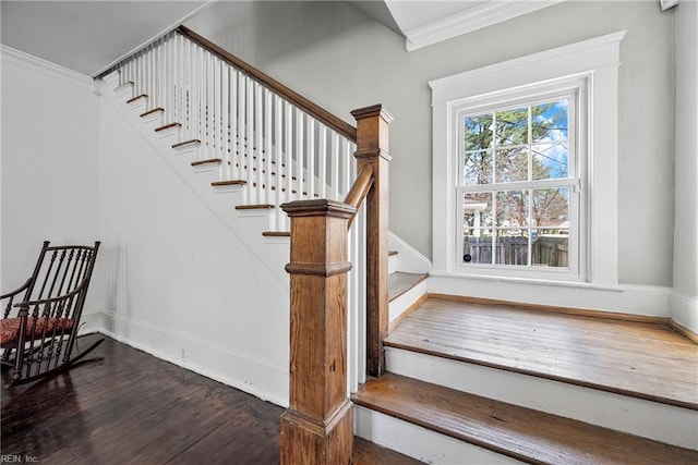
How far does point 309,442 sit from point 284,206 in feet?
2.85

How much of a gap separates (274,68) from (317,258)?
3119mm

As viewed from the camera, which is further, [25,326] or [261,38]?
[261,38]

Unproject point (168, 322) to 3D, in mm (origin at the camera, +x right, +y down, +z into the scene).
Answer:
(-1455, 730, 2383)

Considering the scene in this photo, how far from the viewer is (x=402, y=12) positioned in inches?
90.0

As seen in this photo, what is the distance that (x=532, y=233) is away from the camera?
2.24m

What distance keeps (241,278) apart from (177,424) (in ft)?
2.76

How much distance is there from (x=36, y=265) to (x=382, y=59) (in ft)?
11.5

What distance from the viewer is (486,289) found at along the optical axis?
2.30 meters

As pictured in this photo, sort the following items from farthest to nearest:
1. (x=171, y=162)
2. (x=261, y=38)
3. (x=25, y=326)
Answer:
(x=261, y=38), (x=171, y=162), (x=25, y=326)

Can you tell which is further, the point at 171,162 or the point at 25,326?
the point at 171,162

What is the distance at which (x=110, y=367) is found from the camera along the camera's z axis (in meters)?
2.20

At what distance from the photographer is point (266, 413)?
5.58 ft

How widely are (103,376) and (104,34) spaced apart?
2609mm

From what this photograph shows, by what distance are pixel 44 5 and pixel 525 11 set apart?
339 centimetres

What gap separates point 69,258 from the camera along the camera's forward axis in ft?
8.39

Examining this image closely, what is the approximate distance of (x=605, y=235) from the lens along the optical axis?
6.41 ft

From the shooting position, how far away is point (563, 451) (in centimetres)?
103

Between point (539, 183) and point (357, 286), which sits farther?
point (539, 183)

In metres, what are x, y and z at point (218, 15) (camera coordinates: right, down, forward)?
(-1.52, -2.54, 3.45)

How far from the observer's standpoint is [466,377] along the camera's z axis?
138cm

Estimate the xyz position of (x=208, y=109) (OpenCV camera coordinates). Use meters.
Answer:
(-1.02, -0.90, 2.16)

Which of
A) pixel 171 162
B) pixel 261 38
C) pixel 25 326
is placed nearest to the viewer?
pixel 25 326
